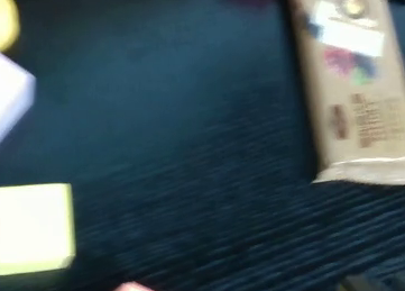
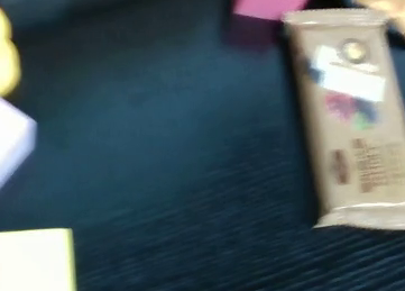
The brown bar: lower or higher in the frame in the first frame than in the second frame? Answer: higher
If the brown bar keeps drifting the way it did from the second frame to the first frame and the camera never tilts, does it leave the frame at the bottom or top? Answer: top
